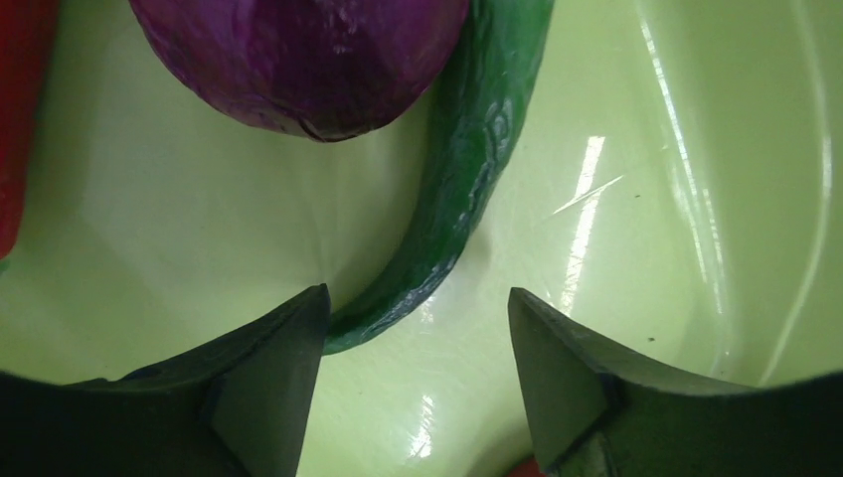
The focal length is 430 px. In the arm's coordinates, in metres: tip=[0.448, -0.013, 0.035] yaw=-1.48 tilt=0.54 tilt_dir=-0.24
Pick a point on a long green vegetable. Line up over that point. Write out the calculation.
Long green vegetable: at (487, 79)
Spot straight below the gripper: (417, 296)
Gap right in the picture ≈ 0.013 m
Gap up in the picture ≈ 0.071 m
Picture right, in the arm's axes = (cos(yaw), sin(yaw)) = (cos(-1.48), sin(-1.48)) = (0.091, -0.996)
Picture up, in the arm's axes = (-sin(yaw), cos(yaw)) = (0.996, 0.091)
Move = gap right × picture right + gap up × picture up = 0.013 × (0.091, -0.996) + 0.071 × (0.996, 0.091) = (0.072, -0.006) m
New position = tip + move = (0.448, -0.013) + (0.072, -0.006) = (0.520, -0.019) m
Distance to move = √(0.072² + (-0.006)²) = 0.072 m
Already lined up (within 0.02 m)? 0.072 ≥ 0.02, so no
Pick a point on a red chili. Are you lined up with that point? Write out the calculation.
Red chili: at (25, 72)
Spot straight below the gripper: (417, 296)
Gap right in the picture ≈ -0.101 m
Gap up in the picture ≈ 0.072 m
Picture right, in the arm's axes = (cos(yaw), sin(yaw)) = (cos(-1.48), sin(-1.48)) = (0.091, -0.996)
Picture up, in the arm's axes = (-sin(yaw), cos(yaw)) = (0.996, 0.091)
Move = gap right × picture right + gap up × picture up = -0.101 × (0.091, -0.996) + 0.072 × (0.996, 0.091) = (0.063, 0.107) m
New position = tip + move = (0.448, -0.013) + (0.063, 0.107) = (0.511, 0.094) m
Distance to move = √(0.063² + 0.107²) = 0.124 m
Lined up (within 0.02 m)? 0.124 ≥ 0.02, so no
